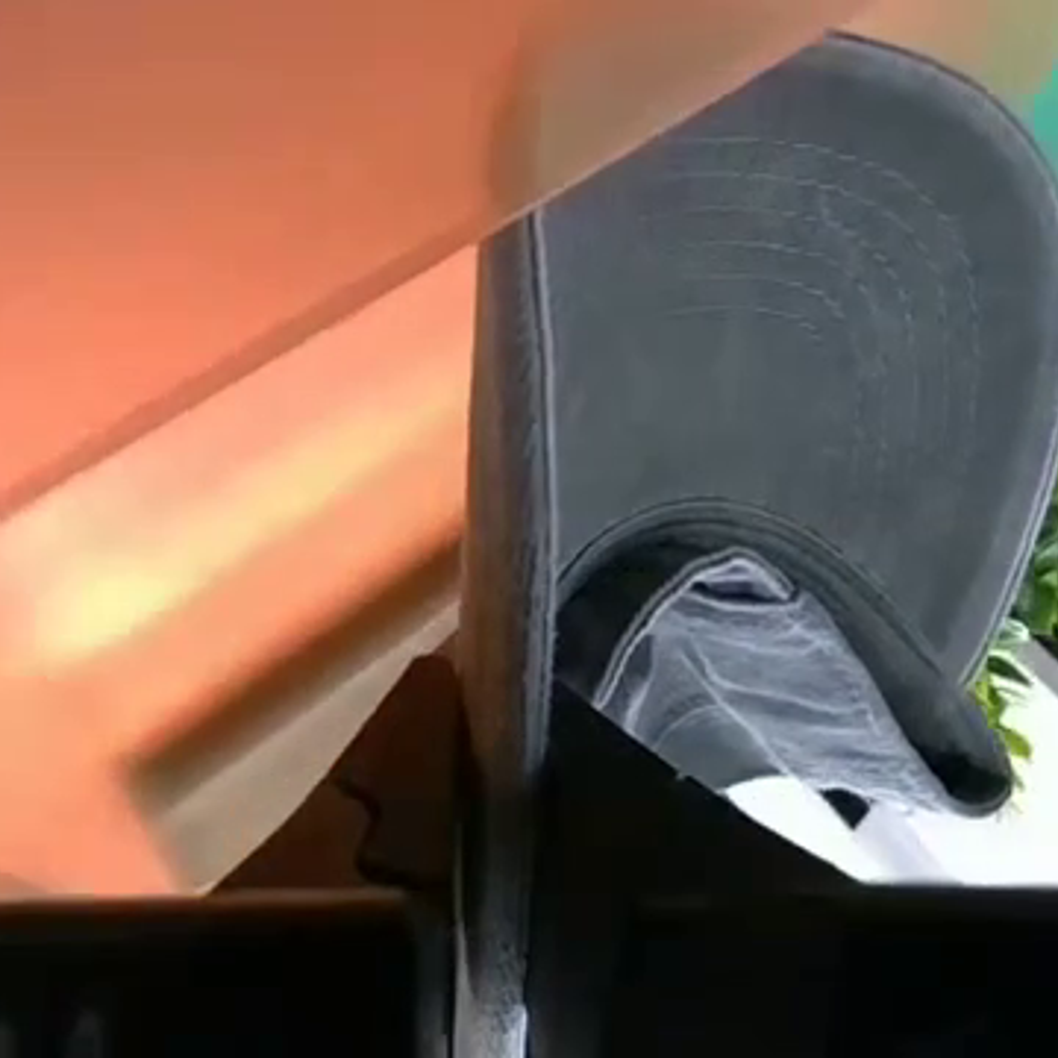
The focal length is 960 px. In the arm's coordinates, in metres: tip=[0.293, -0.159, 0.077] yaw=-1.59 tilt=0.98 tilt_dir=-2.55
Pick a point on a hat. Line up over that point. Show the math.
Hat: pixel (777, 348)
Going straight down, the gripper lands at: (74, 241)
Offset right in the image ≈ 0.079 m
Offset up in the image ≈ -0.018 m
Image right, in the arm's axes = (cos(yaw), sin(yaw)) = (cos(-1.59), sin(-1.59)) = (-0.019, -1.000)
Image up, in the arm's axes = (-sin(yaw), cos(yaw)) = (1.000, -0.019)
Move = offset right × image right + offset up × image up = 0.079 × (-0.019, -1.000) + (-0.018) × (1.000, -0.019) = (-0.020, -0.079) m
Goal = tip + move = (0.293, -0.159) + (-0.020, -0.079) = (0.273, -0.238) m
Length of the move = √((-0.020)² + (-0.079)²) = 0.081 m
Lined up before the move (within 0.02 m)? 0.081 ≥ 0.02, so no
